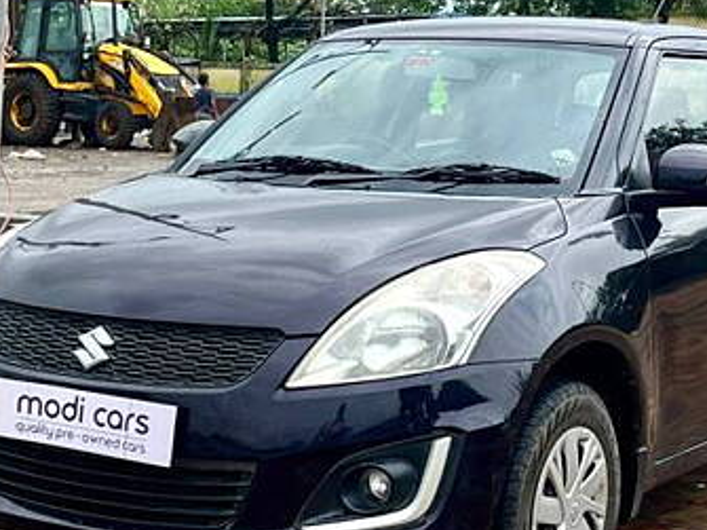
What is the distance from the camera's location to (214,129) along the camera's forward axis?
15.8 feet

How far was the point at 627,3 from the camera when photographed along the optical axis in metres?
42.2

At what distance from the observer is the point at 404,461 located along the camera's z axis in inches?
130

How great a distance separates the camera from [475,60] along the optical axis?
14.8ft

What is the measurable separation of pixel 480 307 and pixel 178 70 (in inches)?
916

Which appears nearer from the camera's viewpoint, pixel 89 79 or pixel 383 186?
pixel 383 186

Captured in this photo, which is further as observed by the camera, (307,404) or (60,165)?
(60,165)

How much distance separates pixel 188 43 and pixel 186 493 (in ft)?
150

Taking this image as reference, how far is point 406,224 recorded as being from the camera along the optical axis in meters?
3.68

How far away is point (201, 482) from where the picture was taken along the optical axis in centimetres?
331

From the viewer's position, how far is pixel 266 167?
4.36 meters

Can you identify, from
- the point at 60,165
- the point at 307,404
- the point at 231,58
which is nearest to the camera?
the point at 307,404

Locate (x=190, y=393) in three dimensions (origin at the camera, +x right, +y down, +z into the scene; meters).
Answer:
(-0.35, 0.28, 3.30)

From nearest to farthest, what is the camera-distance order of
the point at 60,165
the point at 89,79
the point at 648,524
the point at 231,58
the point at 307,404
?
the point at 307,404 → the point at 648,524 → the point at 60,165 → the point at 89,79 → the point at 231,58

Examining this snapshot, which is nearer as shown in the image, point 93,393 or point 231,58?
point 93,393

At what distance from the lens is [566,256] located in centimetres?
371

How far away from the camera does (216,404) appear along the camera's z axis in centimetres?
328

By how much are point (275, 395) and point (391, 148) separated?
1.23 m

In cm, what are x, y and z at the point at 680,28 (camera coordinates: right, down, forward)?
(107, -77, 486)

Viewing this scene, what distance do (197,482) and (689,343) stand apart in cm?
156

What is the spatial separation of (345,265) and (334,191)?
0.60m

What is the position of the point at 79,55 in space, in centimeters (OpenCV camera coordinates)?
(-479, -365, 2640)

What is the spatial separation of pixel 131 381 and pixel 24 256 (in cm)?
63
